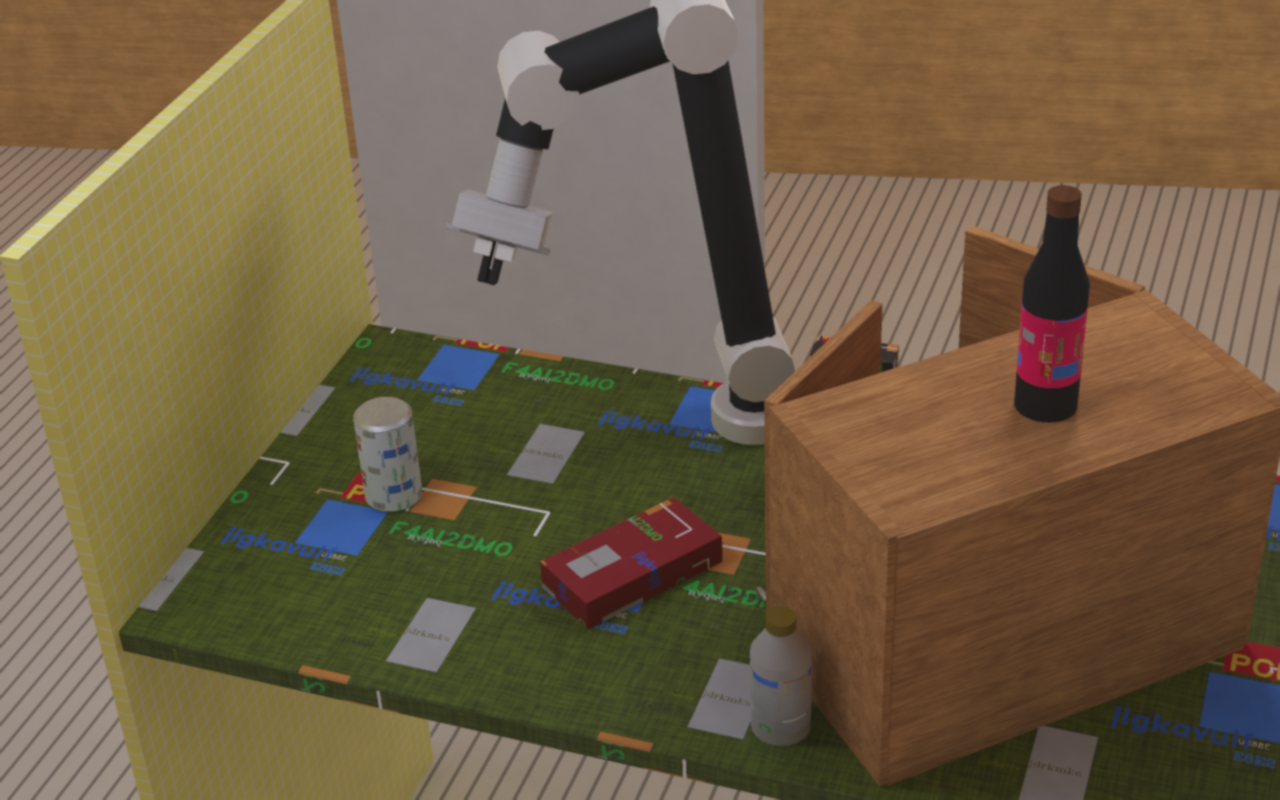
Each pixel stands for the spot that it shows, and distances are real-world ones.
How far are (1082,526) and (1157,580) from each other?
143 mm

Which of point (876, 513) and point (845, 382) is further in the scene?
point (845, 382)

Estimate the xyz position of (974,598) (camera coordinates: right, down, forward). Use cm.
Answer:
(30.9, 18.3, 191.0)

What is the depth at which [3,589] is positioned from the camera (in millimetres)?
3560

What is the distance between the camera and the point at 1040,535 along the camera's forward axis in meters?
1.903

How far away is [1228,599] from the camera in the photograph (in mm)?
2081

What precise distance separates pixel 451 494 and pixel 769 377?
0.394 meters

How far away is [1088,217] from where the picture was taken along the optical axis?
442.0cm

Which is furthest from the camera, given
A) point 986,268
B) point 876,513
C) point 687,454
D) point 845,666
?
point 687,454

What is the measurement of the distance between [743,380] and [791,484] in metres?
0.425

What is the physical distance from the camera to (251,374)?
242.3cm

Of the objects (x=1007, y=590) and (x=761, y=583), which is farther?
(x=761, y=583)

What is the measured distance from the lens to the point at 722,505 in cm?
236.5

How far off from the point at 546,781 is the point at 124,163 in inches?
54.36

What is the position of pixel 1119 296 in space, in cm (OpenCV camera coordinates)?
(49.8, -10.8, 214.9)

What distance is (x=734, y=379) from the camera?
7.877 feet

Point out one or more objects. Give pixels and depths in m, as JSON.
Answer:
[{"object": "can", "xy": [388, 454], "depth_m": 2.327}, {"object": "box", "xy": [631, 562], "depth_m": 2.231}]

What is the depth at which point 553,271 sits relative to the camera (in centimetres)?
368.8
